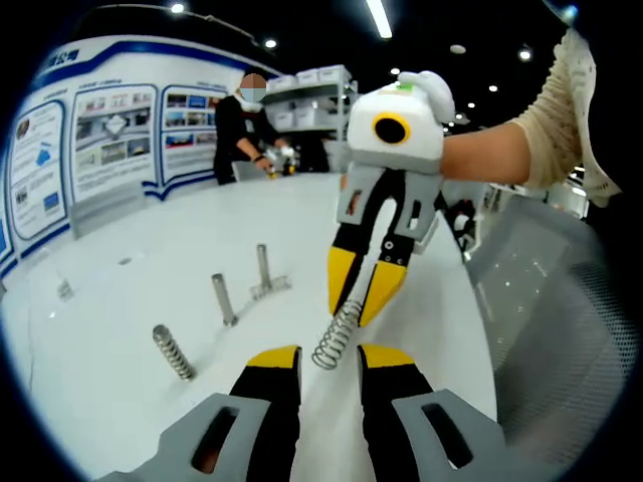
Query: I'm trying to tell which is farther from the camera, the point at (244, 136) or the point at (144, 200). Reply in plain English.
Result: Of the point at (244, 136) and the point at (144, 200), the one with the larger depth is the point at (244, 136).
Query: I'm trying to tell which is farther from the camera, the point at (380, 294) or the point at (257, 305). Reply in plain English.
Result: Of the point at (380, 294) and the point at (257, 305), the one with the larger depth is the point at (257, 305).
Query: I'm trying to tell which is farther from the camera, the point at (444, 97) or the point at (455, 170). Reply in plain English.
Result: Of the point at (444, 97) and the point at (455, 170), the one with the larger depth is the point at (455, 170).
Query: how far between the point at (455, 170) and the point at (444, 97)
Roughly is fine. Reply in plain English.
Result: The point at (455, 170) and the point at (444, 97) are 12 cm apart.
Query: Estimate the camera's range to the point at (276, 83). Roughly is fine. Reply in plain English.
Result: The point at (276, 83) lies at roughly 211 cm from the camera.
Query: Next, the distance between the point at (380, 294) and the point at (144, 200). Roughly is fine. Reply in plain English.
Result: Taking depth into account, the point at (380, 294) and the point at (144, 200) are 110 cm apart.
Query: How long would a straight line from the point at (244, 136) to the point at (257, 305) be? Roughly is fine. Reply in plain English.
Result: As the crow flies, the point at (244, 136) to the point at (257, 305) is 131 cm.
